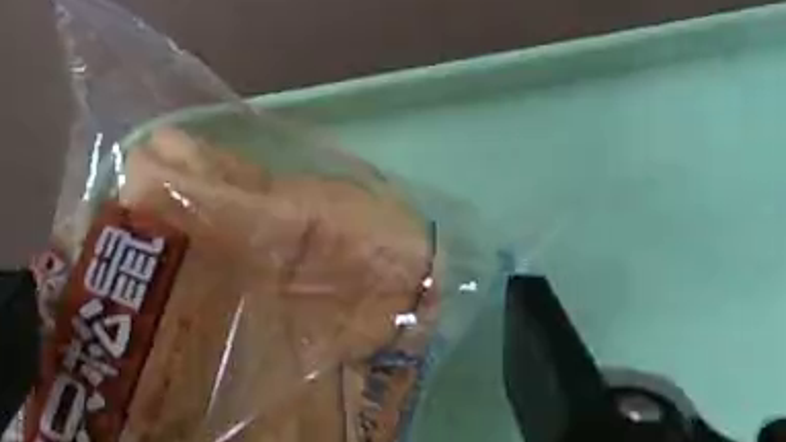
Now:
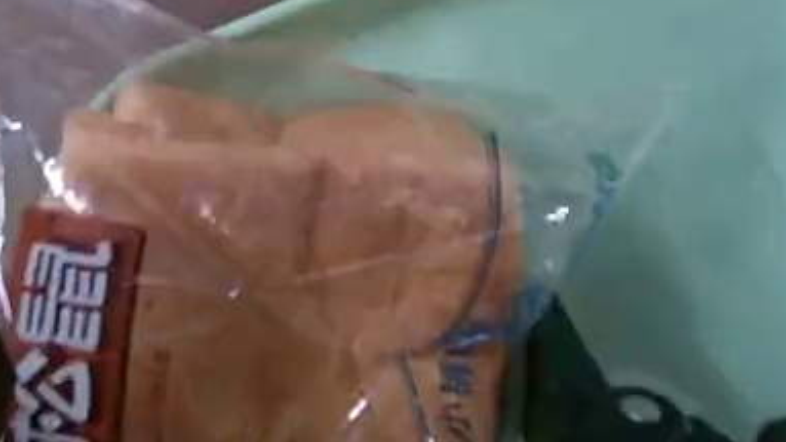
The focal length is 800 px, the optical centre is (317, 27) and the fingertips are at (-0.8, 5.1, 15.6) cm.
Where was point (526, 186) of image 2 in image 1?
[450, 261]
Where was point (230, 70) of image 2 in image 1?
[256, 132]
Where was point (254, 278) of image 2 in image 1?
[257, 284]
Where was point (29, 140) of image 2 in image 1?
[108, 151]
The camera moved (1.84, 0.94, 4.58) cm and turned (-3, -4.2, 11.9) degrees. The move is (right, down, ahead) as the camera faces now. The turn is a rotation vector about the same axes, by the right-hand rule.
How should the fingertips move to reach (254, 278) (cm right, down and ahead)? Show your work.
Same point in image 1: (257, 284)
Lens distortion: small
With the camera's turn undone = (257, 284) rotated by (3, 4.2, -11.9) degrees = (365, 239)
Parallax in x = 365 - 254 = 111 px
Pixels from centre = 365 - 317 = 48 px
Depth = (focal length * move right - pixels from centre * move ahead) / parallax = (800 * 1.84 - 48 * 4.58) / 111 = (1472 - 219.84) / 111 = 1252.16 / 111 = 11.3 cm
Right of the camera = (x - centre x) * depth / focal length = (254 - 317) * 11.3 / 800 = -0.9 cm
Down from the camera = (y - centre y) * depth / focal length = (278 - 27) * 11.3 / 800 = 3.5 cm
From the fingertips = (right, down, depth) - fingertips = (-0.9, 3.5, 11.3) - (-0.8, 5.1, 15.6) = (-0.1, -1.6, -4.3) cm
If I closed now, would that point be between the fingertips? no
